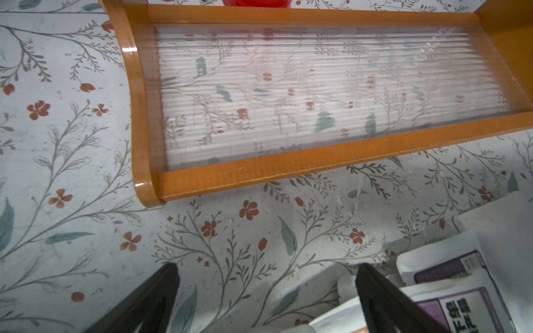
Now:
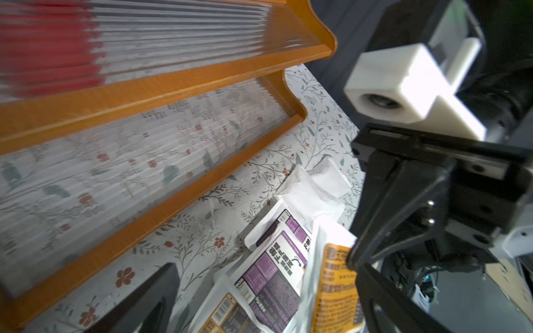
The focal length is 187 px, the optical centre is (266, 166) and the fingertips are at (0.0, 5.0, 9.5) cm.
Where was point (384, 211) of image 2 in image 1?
out of view
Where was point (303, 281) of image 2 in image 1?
out of view
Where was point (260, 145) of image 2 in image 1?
[451, 135]
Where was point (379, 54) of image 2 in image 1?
out of view
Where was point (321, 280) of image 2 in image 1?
out of view
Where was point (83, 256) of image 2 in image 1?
[225, 164]
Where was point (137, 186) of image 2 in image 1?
[288, 120]
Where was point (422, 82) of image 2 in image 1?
out of view
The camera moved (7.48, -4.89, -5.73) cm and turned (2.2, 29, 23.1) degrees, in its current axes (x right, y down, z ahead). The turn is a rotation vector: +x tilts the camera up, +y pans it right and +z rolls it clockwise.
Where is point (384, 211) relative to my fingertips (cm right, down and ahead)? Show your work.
In image 1: out of view, so can't triangulate
Estimated depth ≈ 12.1 cm
Right of the camera ≈ 7.7 cm
Down from the camera ≈ 2.7 cm
From the fingertips = (right, down, depth) - fingertips = (7.7, 2.7, 12.1) - (0.0, 5.0, 9.5) = (7.7, -2.3, 2.6) cm
Between the fingers? no
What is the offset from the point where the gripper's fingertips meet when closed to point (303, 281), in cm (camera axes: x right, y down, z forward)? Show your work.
In image 1: out of view, so can't triangulate
Estimated depth ≈ 11.5 cm
Right of the camera ≈ 2.3 cm
Down from the camera ≈ 6.6 cm
From the fingertips = (right, down, depth) - fingertips = (2.3, 6.6, 11.5) - (0.0, 5.0, 9.5) = (2.3, 1.6, 2.0) cm
Between the fingers? no
